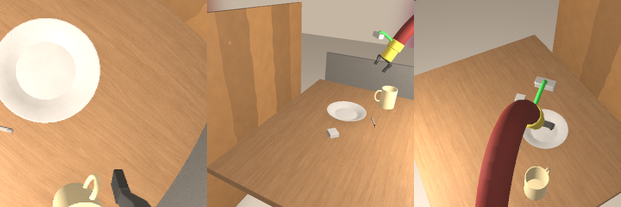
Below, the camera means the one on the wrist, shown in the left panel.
Measured from the camera, the mug at pixel x=80, y=197 is 311 mm away.
As the crow flies, the plate at pixel x=46, y=70 to the mug at pixel x=80, y=197 is 250 mm.
A string stretched from the point at x=199, y=93 to the point at x=151, y=192 would measure 266 mm.
Taking depth into account, the point at x=144, y=191 and the point at x=140, y=56 are 300 mm apart.
The plate at pixel x=46, y=70 appears at a camera distance of 401 mm.
